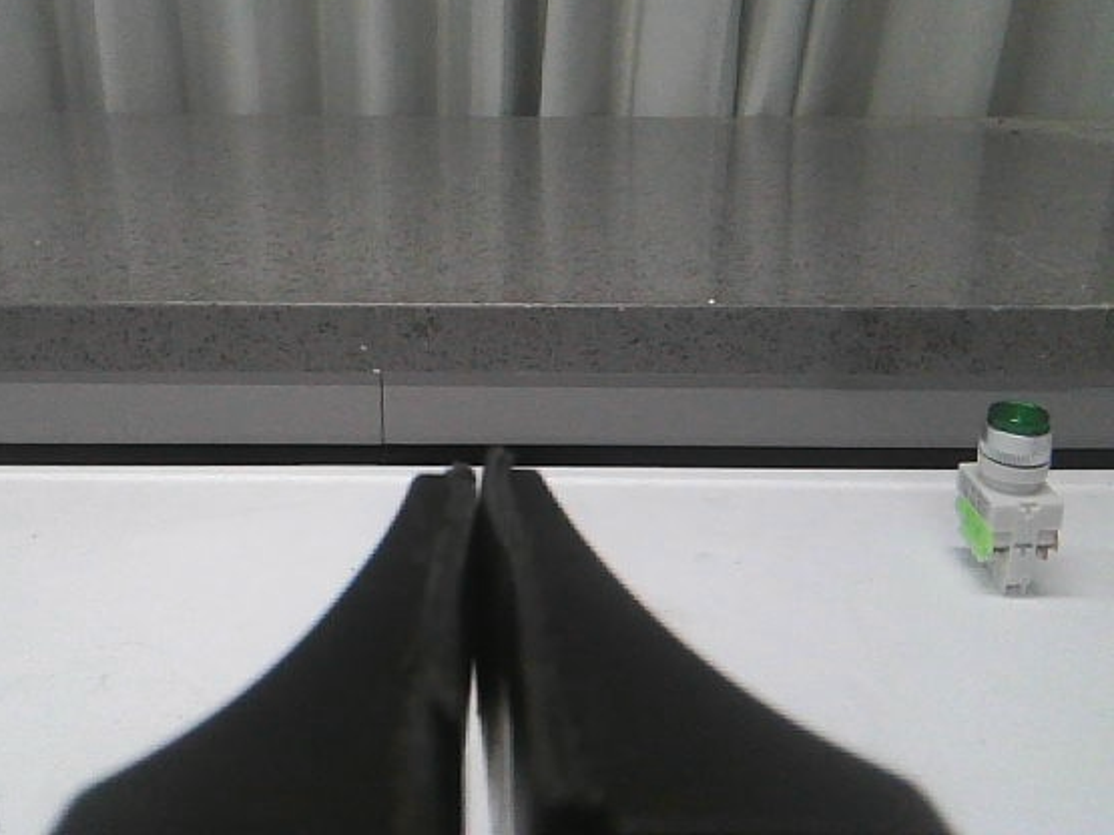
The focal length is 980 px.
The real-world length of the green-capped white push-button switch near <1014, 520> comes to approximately 0.085 meters.
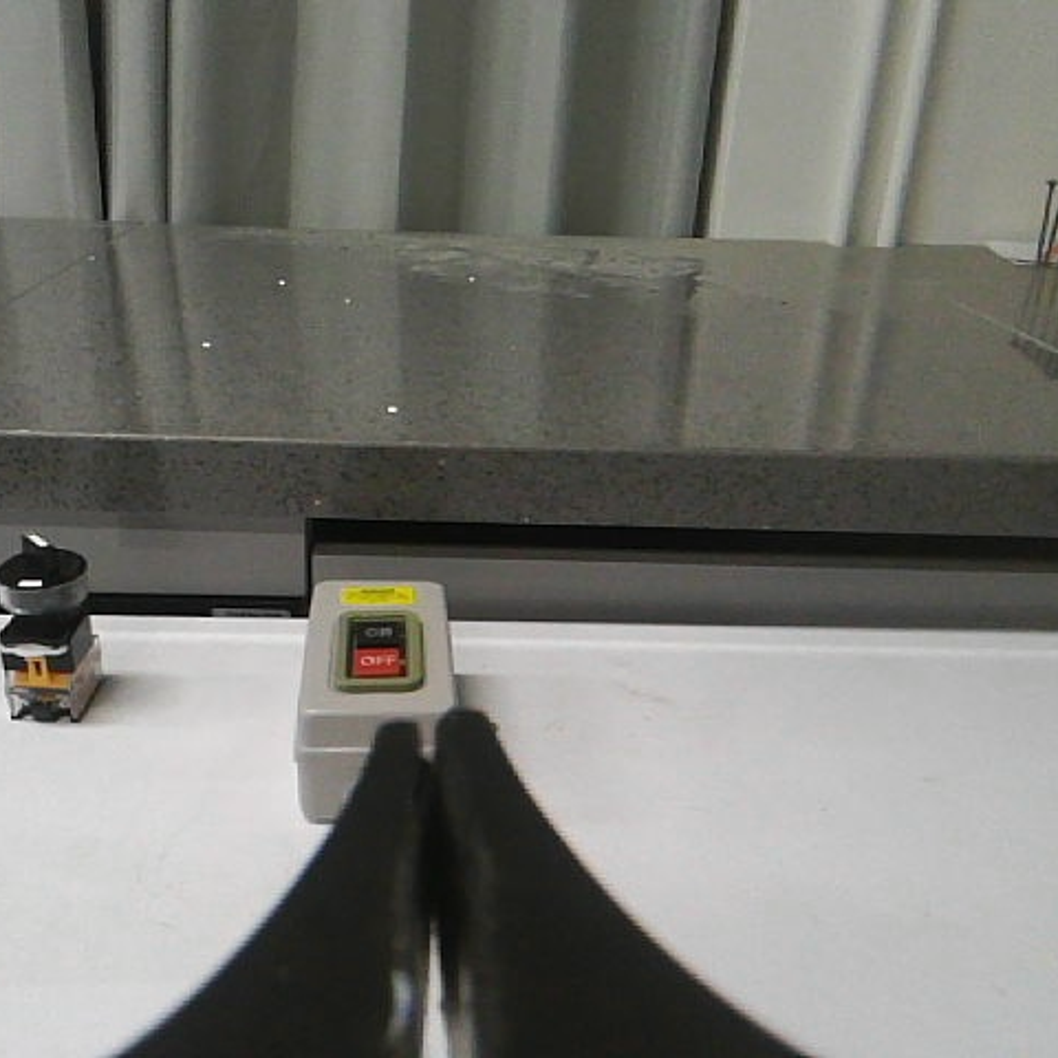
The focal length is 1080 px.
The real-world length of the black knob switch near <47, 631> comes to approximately 0.077 meters.
